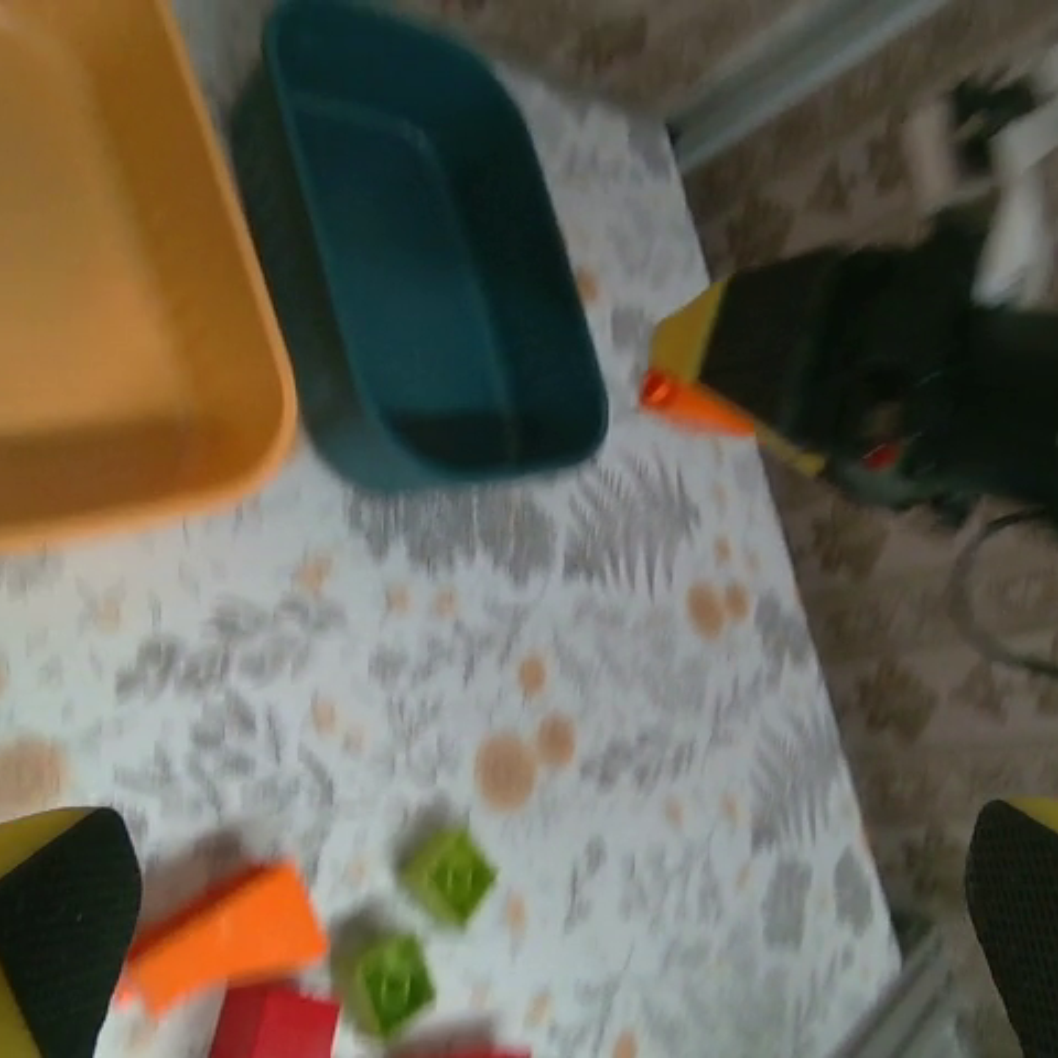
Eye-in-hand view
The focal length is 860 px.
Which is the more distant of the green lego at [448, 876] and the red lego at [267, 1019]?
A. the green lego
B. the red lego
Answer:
A.
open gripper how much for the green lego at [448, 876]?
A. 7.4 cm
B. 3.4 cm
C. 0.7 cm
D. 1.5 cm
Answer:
B.
